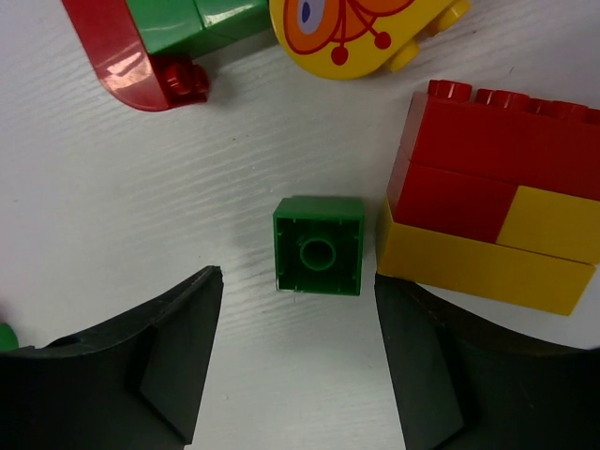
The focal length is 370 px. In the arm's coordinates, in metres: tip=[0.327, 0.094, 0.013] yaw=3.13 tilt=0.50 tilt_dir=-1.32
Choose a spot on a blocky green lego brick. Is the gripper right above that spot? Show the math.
Blocky green lego brick: at (320, 230)
Spot straight below the gripper: (296, 275)
Error right in the picture: about 0.010 m
Error up in the picture: about 0.023 m
Picture right, in the arm's axes = (cos(yaw), sin(yaw)) = (cos(3.13), sin(3.13)) = (-1.000, 0.012)
Picture up, in the arm's axes = (-sin(yaw), cos(yaw)) = (-0.012, -1.000)
Move = error right * picture right + error up * picture up = 0.010 * (-1.000, 0.012) + 0.023 * (-0.012, -1.000) = (-0.010, -0.023) m
New position = tip + move = (0.327, 0.094) + (-0.010, -0.023) = (0.317, 0.071) m
Length of the move = sqrt((-0.010)^2 + (-0.023)^2) = 0.025 m
Lined up (within 0.02 m)? 0.025 >= 0.02, so no
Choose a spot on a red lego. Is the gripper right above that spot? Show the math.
Red lego: at (513, 138)
Spot straight below the gripper: (296, 275)
Error right in the picture: about 0.064 m
Error up in the picture: about 0.058 m
Picture right, in the arm's axes = (cos(yaw), sin(yaw)) = (cos(3.13), sin(3.13)) = (-1.000, 0.012)
Picture up, in the arm's axes = (-sin(yaw), cos(yaw)) = (-0.012, -1.000)
Move = error right * picture right + error up * picture up = 0.064 * (-1.000, 0.012) + 0.058 * (-0.012, -1.000) = (-0.065, -0.057) m
New position = tip + move = (0.327, 0.094) + (-0.065, -0.057) = (0.262, 0.037) m
Length of the move = sqrt((-0.065)^2 + (-0.057)^2) = 0.086 m
Lined up (within 0.02 m)? 0.086 >= 0.02, so no
